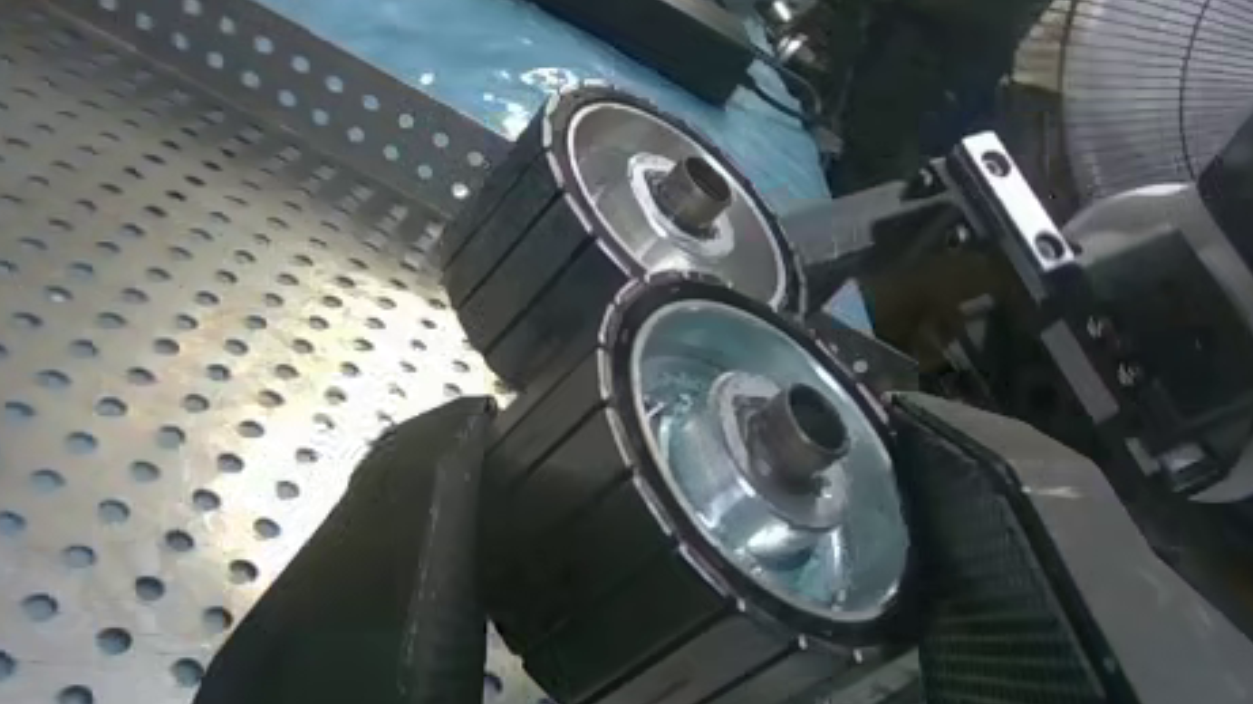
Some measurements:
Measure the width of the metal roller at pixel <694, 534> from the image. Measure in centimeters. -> 4.3
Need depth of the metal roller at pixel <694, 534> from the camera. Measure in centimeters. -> 8.3
